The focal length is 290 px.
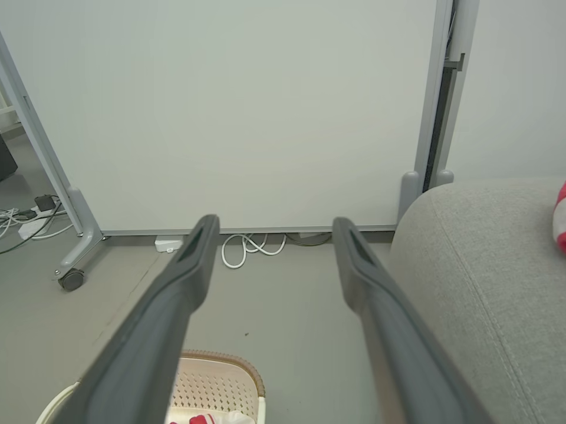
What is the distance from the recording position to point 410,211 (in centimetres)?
47.5

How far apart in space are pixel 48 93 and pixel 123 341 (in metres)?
0.889

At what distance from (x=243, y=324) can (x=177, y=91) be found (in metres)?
0.561

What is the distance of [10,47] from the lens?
63.0cm

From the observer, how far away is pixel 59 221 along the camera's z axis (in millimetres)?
1143

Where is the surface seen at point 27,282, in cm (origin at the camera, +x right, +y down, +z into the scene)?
(-78.1, 21.7, 84.2)

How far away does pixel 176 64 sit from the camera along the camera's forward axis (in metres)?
0.626

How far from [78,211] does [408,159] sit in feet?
3.096

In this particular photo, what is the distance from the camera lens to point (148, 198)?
2.719ft

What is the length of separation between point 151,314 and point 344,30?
64.9cm

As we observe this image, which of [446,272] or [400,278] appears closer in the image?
[446,272]

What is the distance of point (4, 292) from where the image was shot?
81.3 centimetres

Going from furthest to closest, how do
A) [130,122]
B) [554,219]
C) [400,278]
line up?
[130,122] > [400,278] > [554,219]

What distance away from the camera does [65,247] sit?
0.988 m

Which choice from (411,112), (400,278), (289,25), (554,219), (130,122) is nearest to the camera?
(554,219)

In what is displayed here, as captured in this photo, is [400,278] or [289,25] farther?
[289,25]

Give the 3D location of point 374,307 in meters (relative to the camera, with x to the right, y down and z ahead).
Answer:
(0.022, 0.024, 0.071)

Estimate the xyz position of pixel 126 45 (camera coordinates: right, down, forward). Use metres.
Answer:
(-0.343, -0.366, 0.611)

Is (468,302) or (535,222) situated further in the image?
(535,222)

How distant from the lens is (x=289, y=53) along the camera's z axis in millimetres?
597

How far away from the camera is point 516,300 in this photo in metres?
0.253

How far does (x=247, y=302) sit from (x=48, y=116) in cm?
70.2

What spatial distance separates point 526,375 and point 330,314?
47.9cm
